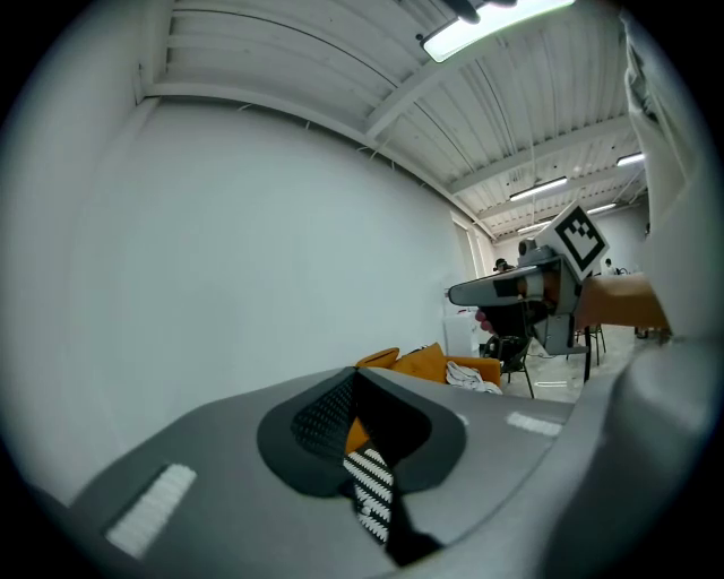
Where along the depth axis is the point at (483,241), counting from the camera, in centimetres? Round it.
429 cm
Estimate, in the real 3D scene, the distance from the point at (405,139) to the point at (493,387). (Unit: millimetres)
2585 mm
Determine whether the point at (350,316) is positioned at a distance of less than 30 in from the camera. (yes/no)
no
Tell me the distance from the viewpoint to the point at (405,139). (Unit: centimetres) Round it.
157 cm
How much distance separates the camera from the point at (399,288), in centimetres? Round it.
150 cm
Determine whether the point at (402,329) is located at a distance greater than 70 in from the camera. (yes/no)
no
